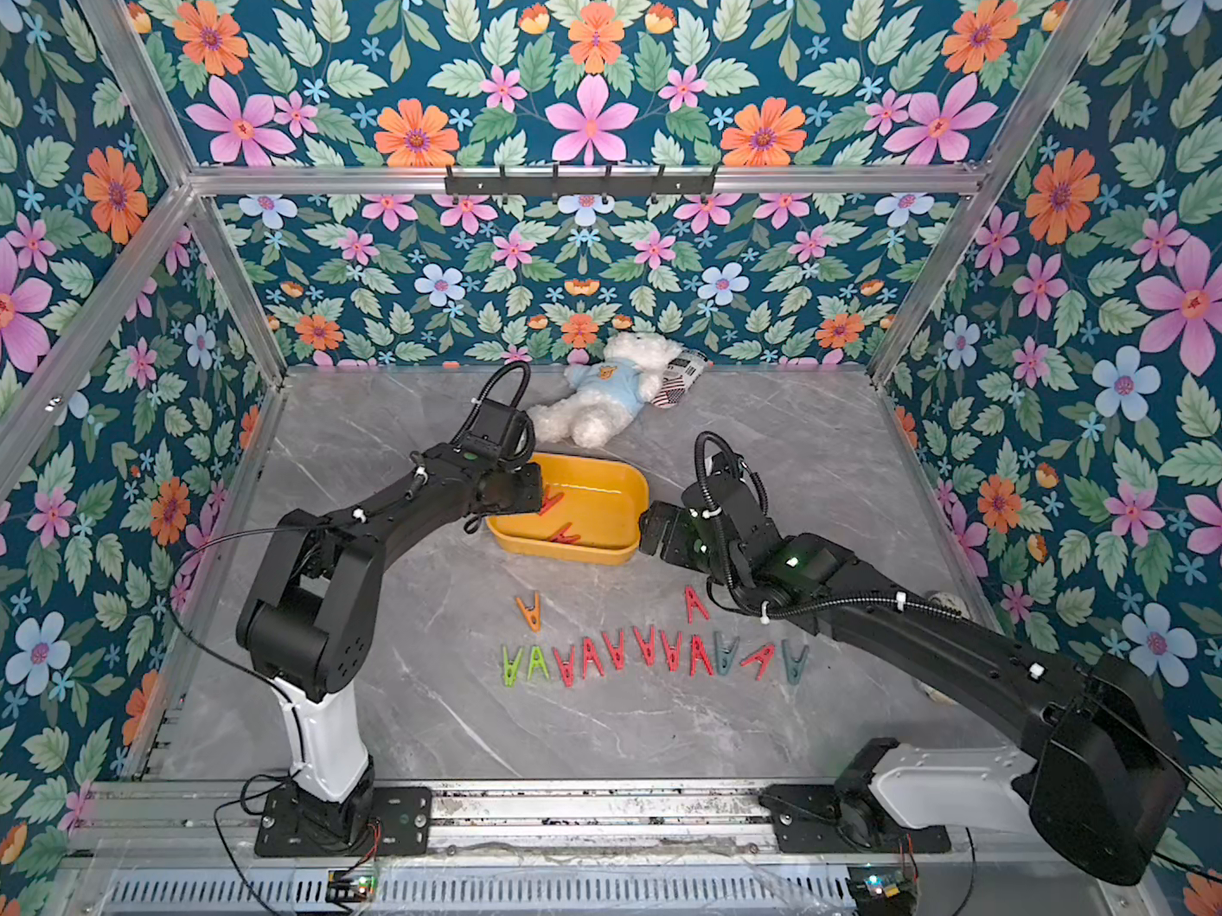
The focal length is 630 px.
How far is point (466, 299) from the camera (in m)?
1.144
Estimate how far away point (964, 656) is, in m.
0.475
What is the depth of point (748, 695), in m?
0.855
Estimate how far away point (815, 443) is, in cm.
112.6
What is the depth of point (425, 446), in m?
1.112
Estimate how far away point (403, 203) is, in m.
0.993
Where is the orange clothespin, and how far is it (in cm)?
(531, 611), 90.9 cm
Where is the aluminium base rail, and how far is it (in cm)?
(536, 818), 76.7 cm
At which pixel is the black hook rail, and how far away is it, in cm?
(504, 186), 94.1 cm
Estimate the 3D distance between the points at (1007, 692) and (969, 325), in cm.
76.0
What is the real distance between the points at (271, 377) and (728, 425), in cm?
88.5
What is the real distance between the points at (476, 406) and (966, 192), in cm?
81.0
